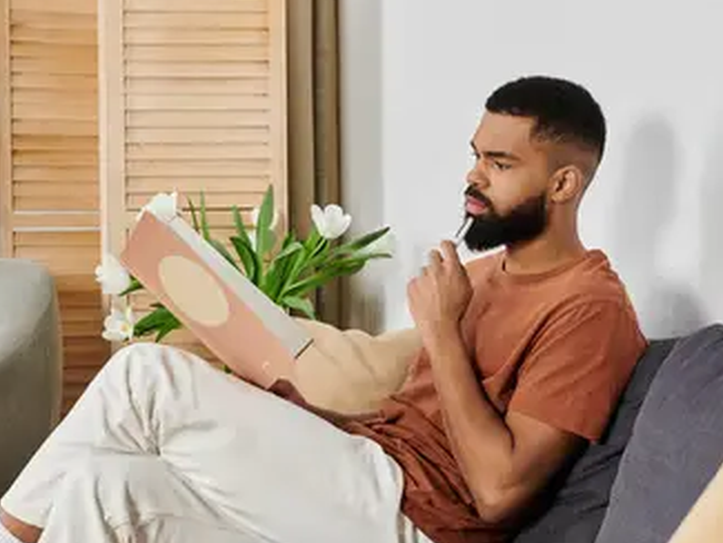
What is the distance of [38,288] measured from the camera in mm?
4403

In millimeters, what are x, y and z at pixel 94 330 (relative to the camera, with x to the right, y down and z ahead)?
(-730, 161, 5096)

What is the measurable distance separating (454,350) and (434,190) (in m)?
1.57

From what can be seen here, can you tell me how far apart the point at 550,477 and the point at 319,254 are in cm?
198

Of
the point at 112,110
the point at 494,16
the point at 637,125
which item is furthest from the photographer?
the point at 112,110

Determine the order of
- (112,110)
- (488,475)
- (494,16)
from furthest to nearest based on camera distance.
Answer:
(112,110), (494,16), (488,475)

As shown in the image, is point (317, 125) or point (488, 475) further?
point (317, 125)

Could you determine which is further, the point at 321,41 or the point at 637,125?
the point at 321,41

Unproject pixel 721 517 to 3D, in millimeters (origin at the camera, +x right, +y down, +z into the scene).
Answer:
(308, 210, 1594)

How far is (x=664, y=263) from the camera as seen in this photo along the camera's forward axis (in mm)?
3100

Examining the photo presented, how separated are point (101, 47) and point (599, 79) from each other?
1763 mm

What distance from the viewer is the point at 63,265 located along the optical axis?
5.11m

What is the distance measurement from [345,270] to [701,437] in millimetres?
2289

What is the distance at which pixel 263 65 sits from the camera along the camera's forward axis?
477 cm

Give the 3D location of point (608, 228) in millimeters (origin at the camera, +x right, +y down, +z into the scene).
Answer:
(438, -77, 3321)

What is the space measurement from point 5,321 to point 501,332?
1.79 m

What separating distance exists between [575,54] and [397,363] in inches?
27.1

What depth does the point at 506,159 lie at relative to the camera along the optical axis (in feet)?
9.44

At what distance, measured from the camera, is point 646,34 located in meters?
3.14

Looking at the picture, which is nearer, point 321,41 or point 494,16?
point 494,16

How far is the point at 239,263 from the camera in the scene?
458 centimetres

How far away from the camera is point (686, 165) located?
3.00m

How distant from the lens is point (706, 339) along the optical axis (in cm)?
244
